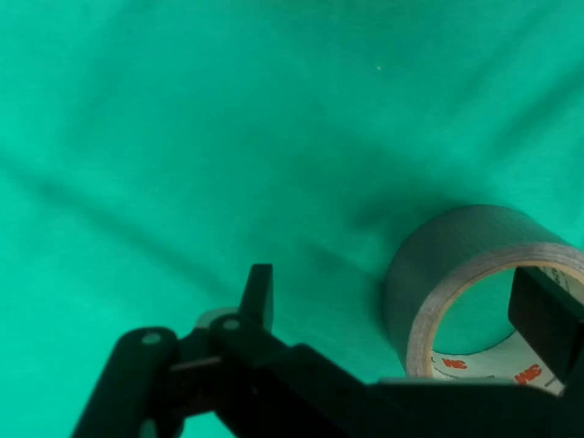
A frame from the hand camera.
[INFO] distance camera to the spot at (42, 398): 255 millimeters.
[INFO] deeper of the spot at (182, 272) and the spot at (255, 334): The spot at (182, 272).
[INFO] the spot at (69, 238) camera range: 220 millimeters.
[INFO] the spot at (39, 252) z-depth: 222 millimeters.
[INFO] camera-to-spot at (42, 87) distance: 194 millimeters.
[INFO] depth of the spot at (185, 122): 201 millimeters.
